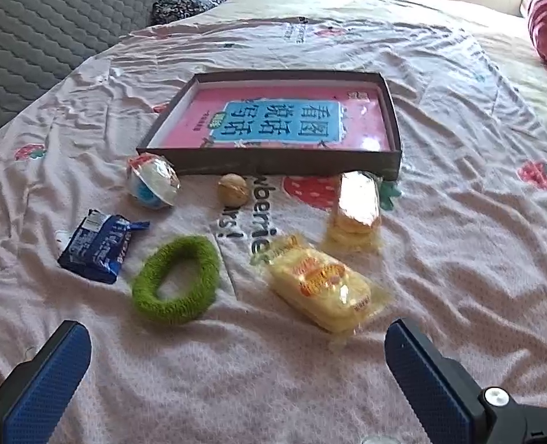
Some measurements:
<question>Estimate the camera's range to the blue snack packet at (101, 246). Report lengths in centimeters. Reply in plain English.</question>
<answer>The blue snack packet at (101, 246) appears at a camera distance of 28.8 cm.</answer>
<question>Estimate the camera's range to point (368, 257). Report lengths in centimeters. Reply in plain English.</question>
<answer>Point (368, 257) appears at a camera distance of 27.4 cm.</answer>
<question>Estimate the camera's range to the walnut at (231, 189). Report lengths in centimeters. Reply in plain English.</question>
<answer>The walnut at (231, 189) appears at a camera distance of 34.3 cm.</answer>
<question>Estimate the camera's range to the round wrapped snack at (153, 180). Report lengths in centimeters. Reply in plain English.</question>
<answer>The round wrapped snack at (153, 180) appears at a camera distance of 33.3 cm.</answer>
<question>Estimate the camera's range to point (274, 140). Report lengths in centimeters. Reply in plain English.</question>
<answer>Point (274, 140) appears at a camera distance of 42.9 cm.</answer>
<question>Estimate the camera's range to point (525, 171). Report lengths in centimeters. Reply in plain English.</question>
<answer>Point (525, 171) appears at a camera distance of 35.7 cm.</answer>
